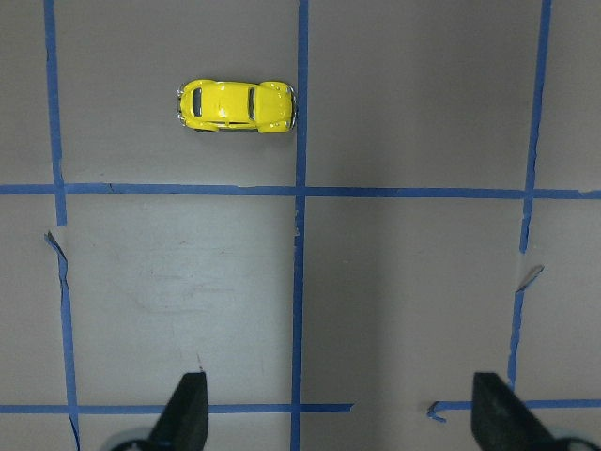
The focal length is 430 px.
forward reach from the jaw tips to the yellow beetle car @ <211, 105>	26.1 cm
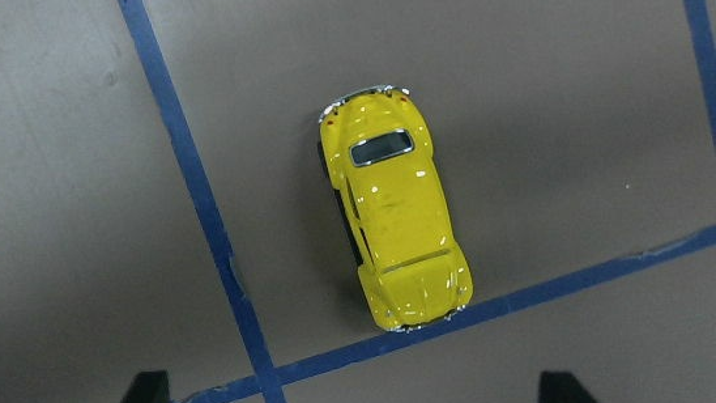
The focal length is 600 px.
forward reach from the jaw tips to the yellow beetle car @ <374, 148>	8.9 cm
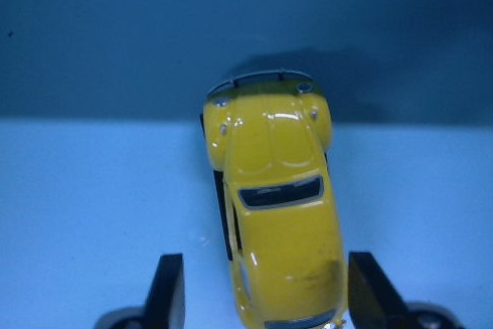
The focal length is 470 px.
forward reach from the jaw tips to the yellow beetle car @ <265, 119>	0.9 cm
